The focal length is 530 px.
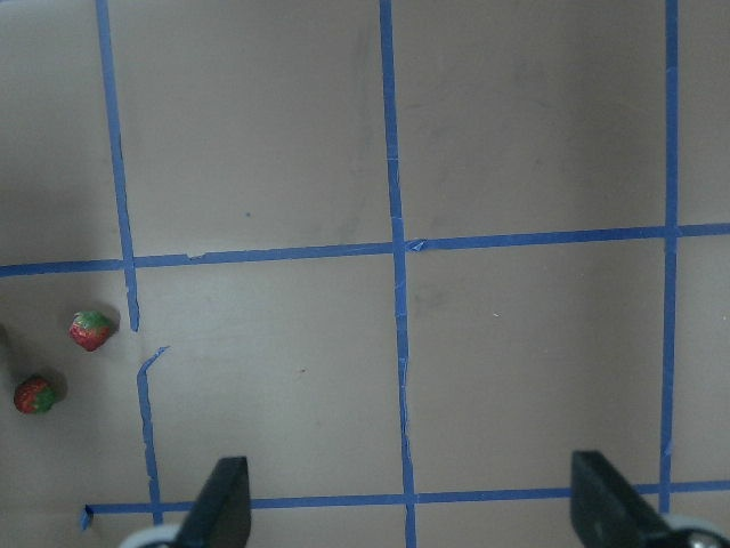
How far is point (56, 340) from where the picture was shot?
479 mm

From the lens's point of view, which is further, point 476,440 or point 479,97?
point 476,440

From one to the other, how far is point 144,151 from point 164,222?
0.062 meters

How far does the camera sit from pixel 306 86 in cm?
44.4

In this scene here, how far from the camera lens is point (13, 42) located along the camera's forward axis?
447 millimetres

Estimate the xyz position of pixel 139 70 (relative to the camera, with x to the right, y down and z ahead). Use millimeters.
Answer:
(-192, -174, 447)

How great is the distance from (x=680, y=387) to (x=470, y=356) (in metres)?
0.187

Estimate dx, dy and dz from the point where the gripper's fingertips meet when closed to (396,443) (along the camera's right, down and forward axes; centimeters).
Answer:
(1.5, 9.5, 32.1)

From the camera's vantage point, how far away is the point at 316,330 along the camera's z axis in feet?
1.543

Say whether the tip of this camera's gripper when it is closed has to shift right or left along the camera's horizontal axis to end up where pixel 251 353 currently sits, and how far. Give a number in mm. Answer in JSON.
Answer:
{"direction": "left", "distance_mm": 115}

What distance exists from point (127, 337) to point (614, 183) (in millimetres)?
445

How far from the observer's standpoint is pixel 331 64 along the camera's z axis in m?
0.441

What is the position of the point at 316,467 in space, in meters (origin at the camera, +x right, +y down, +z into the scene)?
(-0.046, 0.176, 0.486)

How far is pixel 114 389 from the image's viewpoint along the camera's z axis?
48.2 cm

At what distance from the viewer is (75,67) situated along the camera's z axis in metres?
0.448

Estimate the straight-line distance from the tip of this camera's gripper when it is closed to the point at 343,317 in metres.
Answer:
0.310

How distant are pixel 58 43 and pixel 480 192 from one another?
379mm

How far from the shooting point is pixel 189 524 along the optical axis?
0.368ft

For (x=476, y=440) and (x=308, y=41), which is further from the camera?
(x=476, y=440)

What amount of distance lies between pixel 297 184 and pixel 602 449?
14.17 inches

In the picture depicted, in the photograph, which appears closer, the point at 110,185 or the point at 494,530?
the point at 110,185

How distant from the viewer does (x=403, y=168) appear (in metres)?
0.450

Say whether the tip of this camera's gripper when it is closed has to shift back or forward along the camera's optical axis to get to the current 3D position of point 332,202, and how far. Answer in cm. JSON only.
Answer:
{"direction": "forward", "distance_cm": 29.5}

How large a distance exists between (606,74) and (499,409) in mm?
298

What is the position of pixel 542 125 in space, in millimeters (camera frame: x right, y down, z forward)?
(147, -126, 441)
